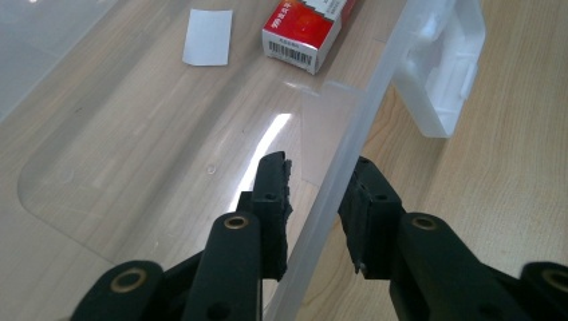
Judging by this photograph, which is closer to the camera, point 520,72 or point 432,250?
point 432,250

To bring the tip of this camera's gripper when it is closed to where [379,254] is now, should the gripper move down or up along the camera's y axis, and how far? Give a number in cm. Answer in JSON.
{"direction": "down", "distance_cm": 1.7}

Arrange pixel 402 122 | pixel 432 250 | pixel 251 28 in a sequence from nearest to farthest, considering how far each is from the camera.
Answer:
1. pixel 432 250
2. pixel 402 122
3. pixel 251 28

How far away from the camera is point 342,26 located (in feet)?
0.71

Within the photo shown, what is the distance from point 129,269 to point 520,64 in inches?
10.36

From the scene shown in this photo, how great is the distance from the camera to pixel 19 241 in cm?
16.6

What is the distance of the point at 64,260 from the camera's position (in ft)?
0.53

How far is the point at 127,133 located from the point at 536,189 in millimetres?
257

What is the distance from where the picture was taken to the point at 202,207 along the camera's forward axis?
172 mm

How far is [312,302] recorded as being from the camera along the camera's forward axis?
0.500 ft

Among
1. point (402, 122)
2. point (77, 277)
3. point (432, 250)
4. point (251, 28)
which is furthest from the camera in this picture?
point (251, 28)

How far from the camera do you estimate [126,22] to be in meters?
0.23

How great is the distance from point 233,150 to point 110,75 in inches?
4.33

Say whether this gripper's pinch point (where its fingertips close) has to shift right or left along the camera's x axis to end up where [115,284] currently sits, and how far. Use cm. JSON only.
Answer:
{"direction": "left", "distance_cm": 4.2}

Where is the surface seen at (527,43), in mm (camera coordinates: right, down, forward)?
(178, -86, 212)

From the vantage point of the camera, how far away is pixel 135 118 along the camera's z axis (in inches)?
7.64

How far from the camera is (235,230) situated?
6.9cm

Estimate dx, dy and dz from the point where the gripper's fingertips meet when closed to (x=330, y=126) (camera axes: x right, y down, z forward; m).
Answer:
(0.020, -0.030, 0.076)

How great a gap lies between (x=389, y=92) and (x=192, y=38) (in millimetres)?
149

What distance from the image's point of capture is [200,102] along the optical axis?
0.647 ft

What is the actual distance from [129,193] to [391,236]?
6.22 inches

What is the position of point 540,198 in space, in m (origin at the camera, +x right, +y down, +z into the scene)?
(0.151, 0.022, 0.170)

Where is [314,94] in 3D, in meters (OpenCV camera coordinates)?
(0.020, -0.045, 0.198)

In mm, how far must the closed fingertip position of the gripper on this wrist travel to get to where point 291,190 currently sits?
62

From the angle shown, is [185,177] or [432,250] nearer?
[432,250]

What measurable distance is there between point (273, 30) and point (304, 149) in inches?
3.18

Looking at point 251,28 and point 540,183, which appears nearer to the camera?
point 540,183
